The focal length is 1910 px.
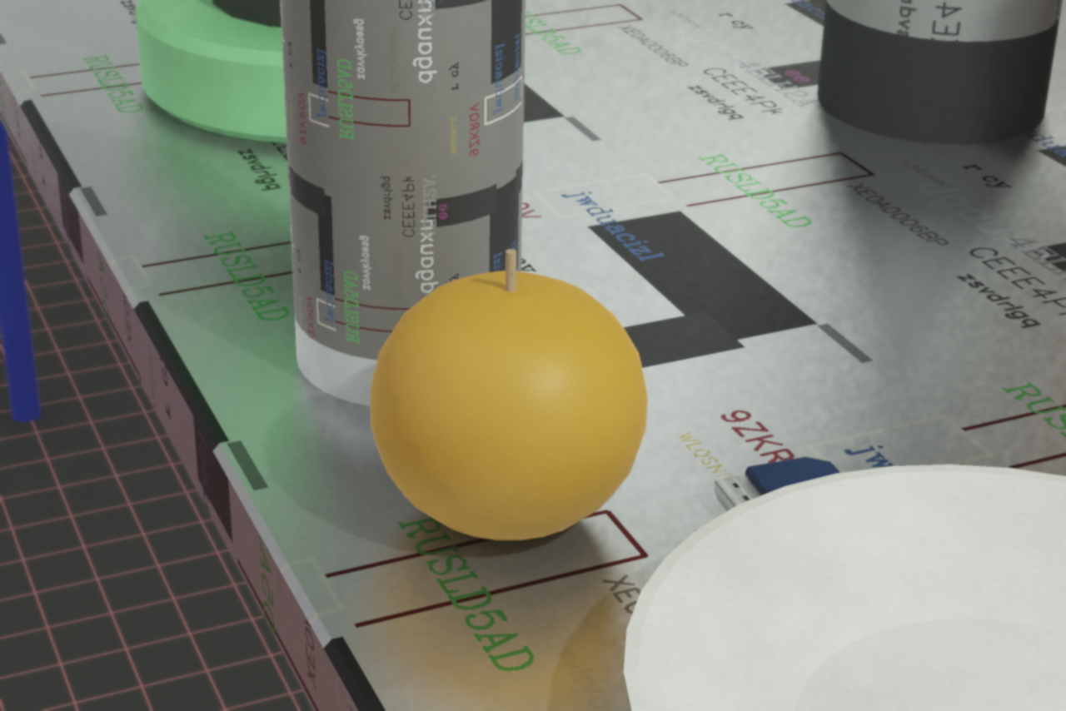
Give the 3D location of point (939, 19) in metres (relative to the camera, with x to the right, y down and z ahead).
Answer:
(0.146, -0.121, 0.689)

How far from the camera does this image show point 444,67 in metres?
0.486

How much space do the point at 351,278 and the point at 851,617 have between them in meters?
0.165

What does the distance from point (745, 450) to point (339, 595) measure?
12.4 centimetres

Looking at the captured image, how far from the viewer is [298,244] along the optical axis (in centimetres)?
52.7

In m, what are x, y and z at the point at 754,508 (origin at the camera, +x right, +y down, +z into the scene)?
(0.052, 0.036, 0.448)

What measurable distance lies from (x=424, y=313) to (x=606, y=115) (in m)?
0.291

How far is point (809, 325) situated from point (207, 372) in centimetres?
18.0

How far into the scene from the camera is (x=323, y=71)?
491 millimetres

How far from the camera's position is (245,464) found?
1.654ft

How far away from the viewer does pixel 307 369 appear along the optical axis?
543 mm

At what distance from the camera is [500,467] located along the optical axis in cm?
44.1

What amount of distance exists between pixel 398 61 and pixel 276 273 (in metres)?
0.139

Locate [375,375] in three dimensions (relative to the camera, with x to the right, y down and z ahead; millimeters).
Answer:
(-38, 5, 465)

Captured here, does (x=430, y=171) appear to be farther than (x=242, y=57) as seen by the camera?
No

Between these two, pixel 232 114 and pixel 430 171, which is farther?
pixel 232 114

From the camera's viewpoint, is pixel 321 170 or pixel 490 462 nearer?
pixel 490 462

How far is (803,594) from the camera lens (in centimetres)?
43.9

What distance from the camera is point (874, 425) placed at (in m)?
0.528

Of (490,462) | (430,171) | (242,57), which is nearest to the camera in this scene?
(490,462)

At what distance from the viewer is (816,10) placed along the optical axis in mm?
847

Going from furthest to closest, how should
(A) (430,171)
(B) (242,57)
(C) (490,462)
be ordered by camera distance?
(B) (242,57) → (A) (430,171) → (C) (490,462)

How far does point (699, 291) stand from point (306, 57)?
0.163 metres
